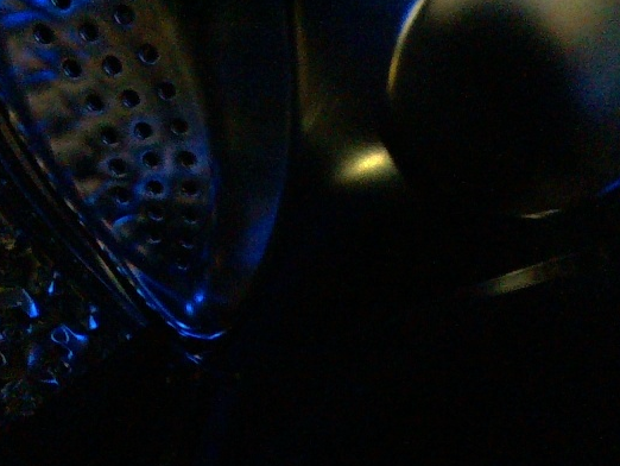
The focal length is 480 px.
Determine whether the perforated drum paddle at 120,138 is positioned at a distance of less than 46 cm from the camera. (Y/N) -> Y
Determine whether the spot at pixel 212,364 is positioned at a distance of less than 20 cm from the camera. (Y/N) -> N
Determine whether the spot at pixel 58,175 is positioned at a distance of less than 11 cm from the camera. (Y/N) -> N
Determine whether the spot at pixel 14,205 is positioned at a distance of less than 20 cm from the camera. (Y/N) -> N
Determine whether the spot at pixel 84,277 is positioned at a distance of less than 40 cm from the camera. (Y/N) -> Y
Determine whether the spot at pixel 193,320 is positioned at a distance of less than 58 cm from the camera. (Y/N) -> Y
